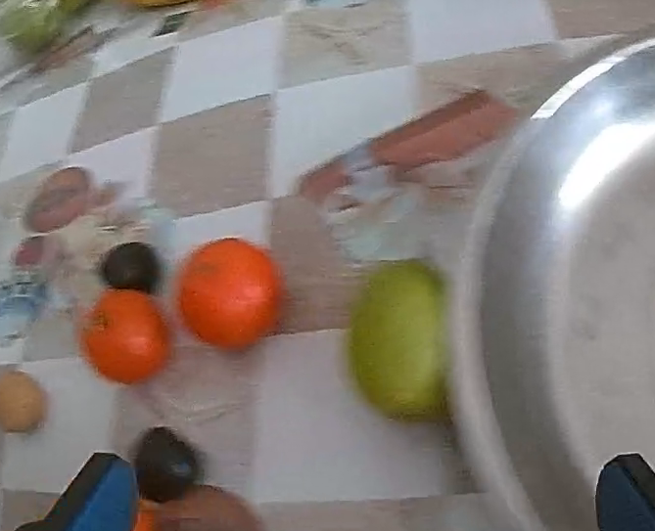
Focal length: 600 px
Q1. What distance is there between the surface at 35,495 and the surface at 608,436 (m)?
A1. roughly 0.228m

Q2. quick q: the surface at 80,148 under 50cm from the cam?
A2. yes

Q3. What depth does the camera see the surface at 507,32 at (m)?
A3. roughly 0.254m

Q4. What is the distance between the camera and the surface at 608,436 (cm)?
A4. roughly 16.5cm

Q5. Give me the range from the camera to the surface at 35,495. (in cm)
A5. roughly 22.6cm

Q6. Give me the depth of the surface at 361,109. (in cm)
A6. roughly 25.9cm

